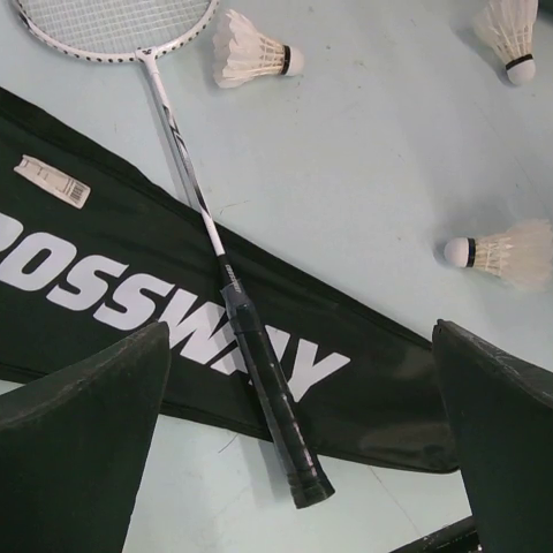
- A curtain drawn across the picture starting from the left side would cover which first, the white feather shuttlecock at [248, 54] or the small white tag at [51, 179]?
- The small white tag.
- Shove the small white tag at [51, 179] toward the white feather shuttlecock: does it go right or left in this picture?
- Right.
